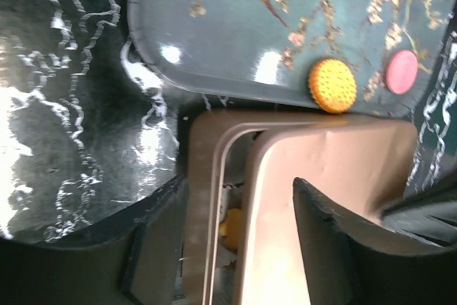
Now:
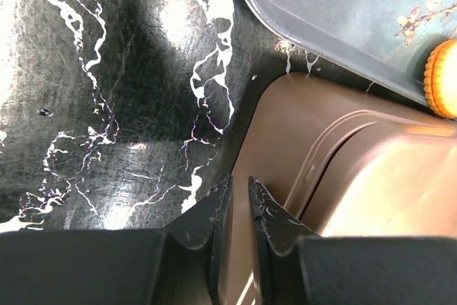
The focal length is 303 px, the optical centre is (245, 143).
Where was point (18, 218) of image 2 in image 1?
hidden
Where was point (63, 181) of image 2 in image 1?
[71, 214]
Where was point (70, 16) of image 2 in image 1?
[58, 109]
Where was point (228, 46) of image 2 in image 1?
[162, 103]
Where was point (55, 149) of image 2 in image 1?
[63, 193]
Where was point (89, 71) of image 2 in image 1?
[76, 138]
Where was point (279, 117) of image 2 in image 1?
[204, 140]
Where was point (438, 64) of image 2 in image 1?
[314, 79]
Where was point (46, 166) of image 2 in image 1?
[58, 206]
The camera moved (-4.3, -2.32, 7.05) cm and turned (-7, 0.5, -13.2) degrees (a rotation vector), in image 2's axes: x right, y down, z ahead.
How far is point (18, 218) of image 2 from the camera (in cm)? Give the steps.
Match in image 1: hidden, so can't triangulate
Depth by eye ≈ 14.3 cm
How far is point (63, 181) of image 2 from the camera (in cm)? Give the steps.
Match in image 1: (71, 214)
Lens distortion: small
With the camera's turn undone = (71, 214) rotated by (7, -0.5, 13.2) degrees = (62, 135)
Shift in y = 135 − 181 = -46 px
Pixels from centre = 135 − 143 = -8 px
Depth = (focal length × move down − pixels from centre × move ahead) / shift = (303 × (-2.32) − (-8) × 7.05) / (-46) = (-702.96 − (-56.4)) / (-46) = -646.56 / (-46) = 14.1 cm
